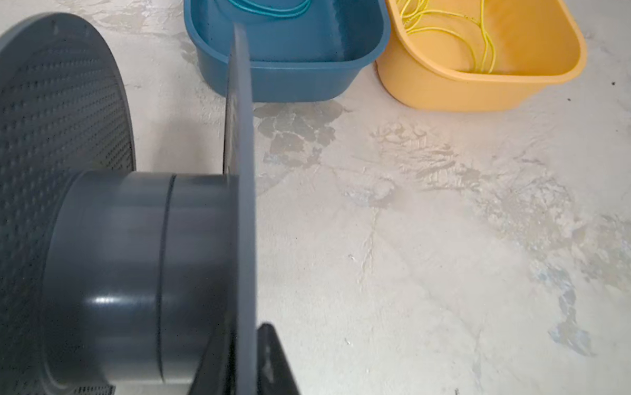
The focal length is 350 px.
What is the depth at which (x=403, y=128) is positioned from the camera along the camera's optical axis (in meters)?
0.340

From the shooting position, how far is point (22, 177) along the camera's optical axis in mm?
84

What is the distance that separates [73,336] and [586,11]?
0.585m

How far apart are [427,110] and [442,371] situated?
0.657ft

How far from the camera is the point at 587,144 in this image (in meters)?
0.387

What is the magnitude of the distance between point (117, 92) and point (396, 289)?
0.231m

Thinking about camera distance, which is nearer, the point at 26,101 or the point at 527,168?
the point at 26,101

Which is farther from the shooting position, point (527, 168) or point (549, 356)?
point (527, 168)

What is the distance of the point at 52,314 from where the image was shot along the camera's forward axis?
0.099 meters

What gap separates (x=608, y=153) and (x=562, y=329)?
6.88 inches

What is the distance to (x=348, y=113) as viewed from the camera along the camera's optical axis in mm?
330

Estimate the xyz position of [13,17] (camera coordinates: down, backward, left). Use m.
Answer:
(-0.158, -0.270, 0.284)

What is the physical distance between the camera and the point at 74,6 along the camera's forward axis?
0.289m

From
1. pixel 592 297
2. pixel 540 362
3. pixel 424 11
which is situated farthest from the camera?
pixel 424 11

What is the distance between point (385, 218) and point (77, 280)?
24.0 cm

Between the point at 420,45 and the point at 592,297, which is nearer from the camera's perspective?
the point at 592,297

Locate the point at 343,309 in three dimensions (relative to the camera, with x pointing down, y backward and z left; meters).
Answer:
(0.072, -0.274, -0.016)

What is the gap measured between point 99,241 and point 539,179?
1.197 ft

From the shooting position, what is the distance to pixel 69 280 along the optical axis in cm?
10.0

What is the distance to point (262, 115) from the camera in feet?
1.006

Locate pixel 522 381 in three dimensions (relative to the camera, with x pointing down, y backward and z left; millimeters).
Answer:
(113, -294, -135)

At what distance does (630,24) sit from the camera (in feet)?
1.547

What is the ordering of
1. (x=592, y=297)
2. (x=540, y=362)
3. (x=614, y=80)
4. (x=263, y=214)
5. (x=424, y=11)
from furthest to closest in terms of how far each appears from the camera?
(x=614, y=80) → (x=424, y=11) → (x=592, y=297) → (x=540, y=362) → (x=263, y=214)
